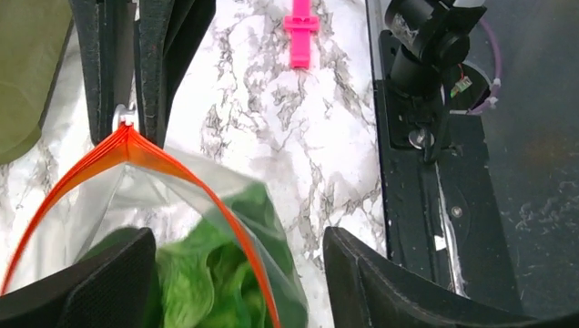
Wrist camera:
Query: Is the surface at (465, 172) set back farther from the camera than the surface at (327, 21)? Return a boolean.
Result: False
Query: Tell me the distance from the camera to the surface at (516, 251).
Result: Around 42.5 centimetres.
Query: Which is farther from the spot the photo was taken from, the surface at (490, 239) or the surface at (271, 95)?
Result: The surface at (271, 95).
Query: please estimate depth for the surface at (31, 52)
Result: Around 44.5 centimetres.
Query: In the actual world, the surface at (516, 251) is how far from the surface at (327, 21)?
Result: Around 39.7 centimetres.
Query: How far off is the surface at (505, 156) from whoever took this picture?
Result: Around 48.8 centimetres.
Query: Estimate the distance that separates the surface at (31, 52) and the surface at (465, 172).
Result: Around 52.6 centimetres.
